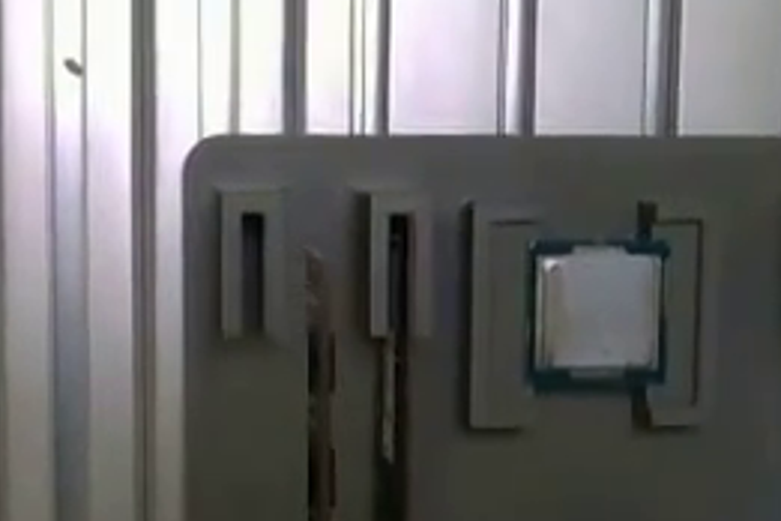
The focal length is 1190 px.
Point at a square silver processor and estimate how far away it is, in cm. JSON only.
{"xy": [596, 294], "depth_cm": 29.9}
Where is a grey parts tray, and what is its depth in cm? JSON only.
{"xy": [602, 519], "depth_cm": 31.6}
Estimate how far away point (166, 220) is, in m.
0.31
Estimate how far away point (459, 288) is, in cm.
30.4
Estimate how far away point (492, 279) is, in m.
0.30
